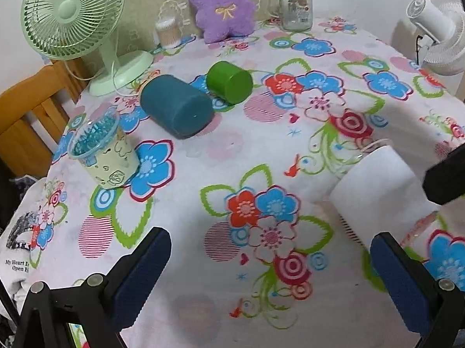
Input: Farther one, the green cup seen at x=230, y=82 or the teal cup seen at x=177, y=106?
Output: The green cup
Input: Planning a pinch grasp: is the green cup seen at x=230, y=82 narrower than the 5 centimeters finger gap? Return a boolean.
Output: False
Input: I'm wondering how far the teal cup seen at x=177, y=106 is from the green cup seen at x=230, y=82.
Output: 7.7 centimeters
